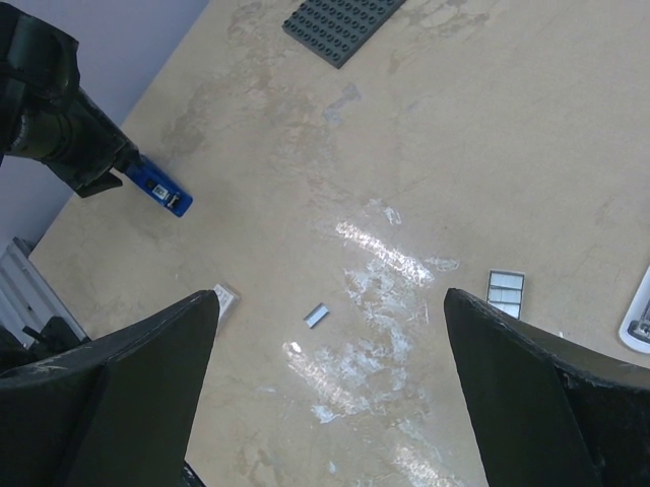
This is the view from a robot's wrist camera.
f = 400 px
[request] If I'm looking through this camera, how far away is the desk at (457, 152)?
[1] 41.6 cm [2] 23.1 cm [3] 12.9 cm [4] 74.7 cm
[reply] 1
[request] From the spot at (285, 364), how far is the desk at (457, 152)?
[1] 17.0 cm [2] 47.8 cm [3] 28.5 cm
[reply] 3
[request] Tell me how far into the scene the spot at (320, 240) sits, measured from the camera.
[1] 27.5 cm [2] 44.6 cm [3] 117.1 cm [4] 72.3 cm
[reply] 2
